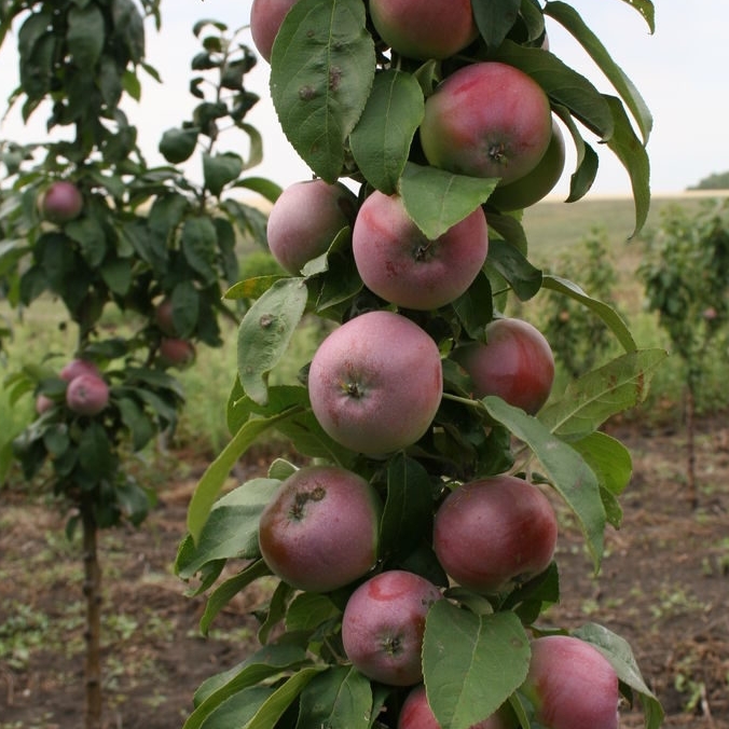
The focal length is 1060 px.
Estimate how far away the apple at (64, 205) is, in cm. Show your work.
Opposite edges: (61, 180), (61, 224)
Actual span ≈ 11.4 cm
Apparent span = 224 − 180 = 44 px
Distance from the camera = focal length × actual span ÷ apparent span = 1060 × 11.4 ÷ 44 = 274.6 cm
